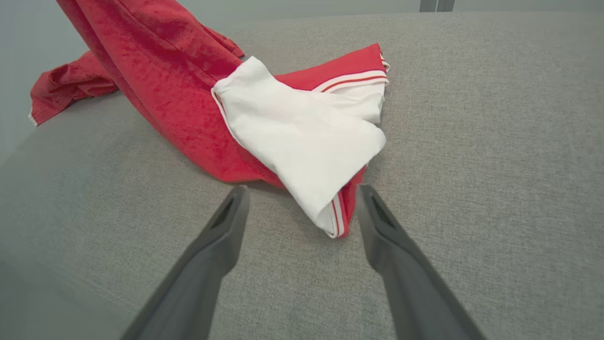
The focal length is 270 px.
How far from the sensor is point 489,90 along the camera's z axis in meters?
0.254

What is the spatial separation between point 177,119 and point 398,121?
0.676ft

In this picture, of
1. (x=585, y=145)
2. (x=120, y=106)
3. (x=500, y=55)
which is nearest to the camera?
(x=585, y=145)

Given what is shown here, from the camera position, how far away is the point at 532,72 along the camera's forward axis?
26.0 centimetres

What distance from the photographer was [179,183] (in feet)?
0.867

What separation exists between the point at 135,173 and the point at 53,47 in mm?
748

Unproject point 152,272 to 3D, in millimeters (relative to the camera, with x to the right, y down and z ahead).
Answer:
(-133, 91, 228)

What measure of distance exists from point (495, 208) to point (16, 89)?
3.322ft

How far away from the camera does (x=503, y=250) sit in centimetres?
17.5

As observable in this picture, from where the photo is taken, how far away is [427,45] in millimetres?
318

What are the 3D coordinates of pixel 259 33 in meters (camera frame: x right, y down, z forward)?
(-0.070, -0.224, 0.435)

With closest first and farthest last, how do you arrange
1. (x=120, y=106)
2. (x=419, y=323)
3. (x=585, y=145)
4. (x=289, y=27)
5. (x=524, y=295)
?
(x=419, y=323)
(x=524, y=295)
(x=585, y=145)
(x=120, y=106)
(x=289, y=27)

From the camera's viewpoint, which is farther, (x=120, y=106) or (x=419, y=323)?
(x=120, y=106)

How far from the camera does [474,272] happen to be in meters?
0.172

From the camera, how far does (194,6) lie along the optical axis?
0.824 m

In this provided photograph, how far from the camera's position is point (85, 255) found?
0.258 metres

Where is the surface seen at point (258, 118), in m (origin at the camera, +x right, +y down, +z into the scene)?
(-0.035, -0.041, 0.214)

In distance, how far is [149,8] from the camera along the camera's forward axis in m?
0.208

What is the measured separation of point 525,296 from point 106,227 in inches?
13.85

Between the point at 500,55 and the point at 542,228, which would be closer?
the point at 542,228

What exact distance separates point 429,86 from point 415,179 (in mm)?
115

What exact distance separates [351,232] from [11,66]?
937 millimetres

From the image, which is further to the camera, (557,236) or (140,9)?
(140,9)
